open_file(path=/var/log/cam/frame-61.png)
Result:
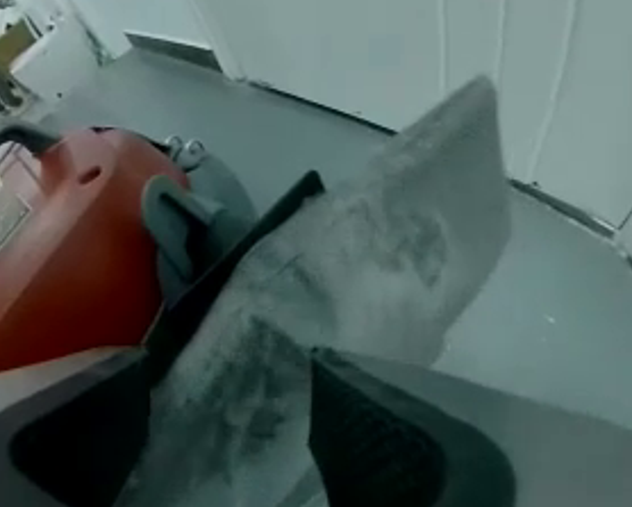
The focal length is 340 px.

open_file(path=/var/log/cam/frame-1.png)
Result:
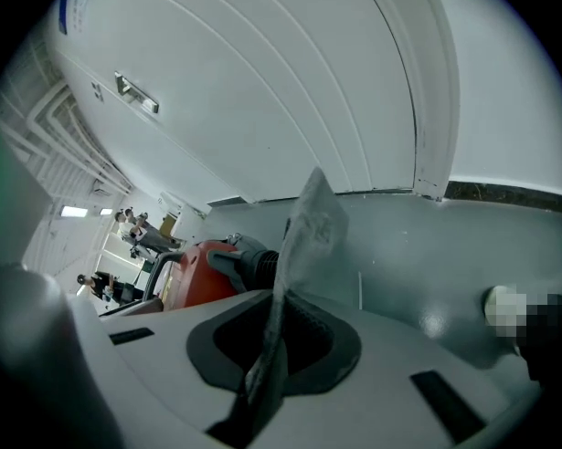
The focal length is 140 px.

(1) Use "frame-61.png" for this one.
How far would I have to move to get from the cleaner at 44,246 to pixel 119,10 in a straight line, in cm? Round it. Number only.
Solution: 160
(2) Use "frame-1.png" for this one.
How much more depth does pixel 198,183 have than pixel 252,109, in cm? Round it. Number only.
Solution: 75
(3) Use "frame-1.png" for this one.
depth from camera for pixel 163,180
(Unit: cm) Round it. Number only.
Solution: 145
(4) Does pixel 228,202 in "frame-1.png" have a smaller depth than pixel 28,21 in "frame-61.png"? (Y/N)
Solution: Y.
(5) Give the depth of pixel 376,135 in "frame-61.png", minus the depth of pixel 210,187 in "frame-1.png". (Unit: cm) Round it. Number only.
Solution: -42
